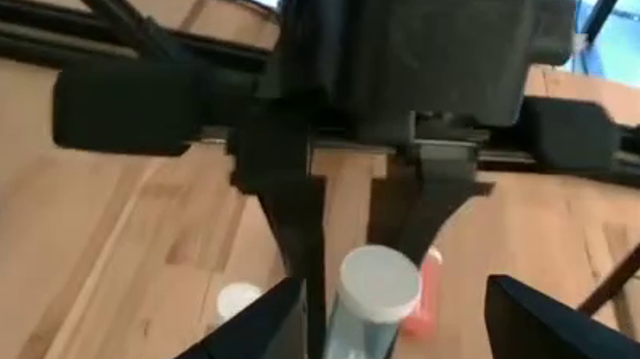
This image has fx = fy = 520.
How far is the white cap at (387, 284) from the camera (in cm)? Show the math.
Actual size ≈ 2.4 cm
Endpoints: (340, 284), (419, 284)
Apparent size = 419 - 340 = 79 px
Depth = focal length · actual size / apparent size = 520 · 2.4 / 79 = 15.8 cm
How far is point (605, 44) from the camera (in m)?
2.435
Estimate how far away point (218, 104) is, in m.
0.156
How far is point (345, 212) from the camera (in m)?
0.427
